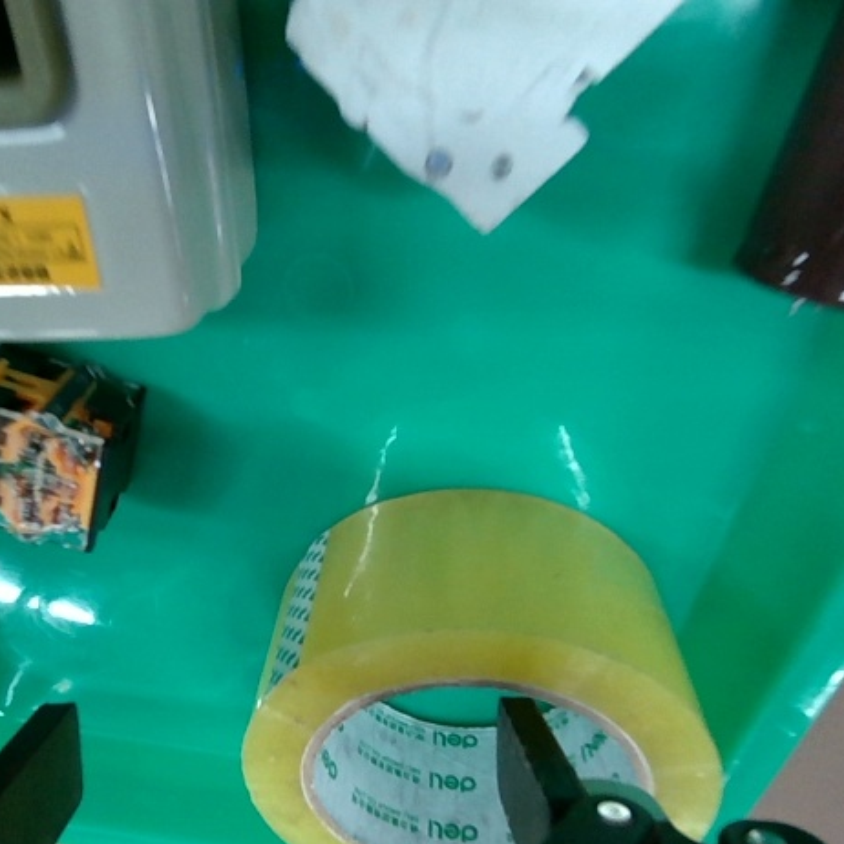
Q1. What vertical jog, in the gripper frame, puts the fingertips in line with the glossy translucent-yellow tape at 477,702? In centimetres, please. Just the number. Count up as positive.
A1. -2.3

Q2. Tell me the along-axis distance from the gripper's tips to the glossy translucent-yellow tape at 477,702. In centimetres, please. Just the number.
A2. 5.5

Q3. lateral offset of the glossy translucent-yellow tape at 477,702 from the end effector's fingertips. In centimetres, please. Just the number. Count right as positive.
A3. +5.4

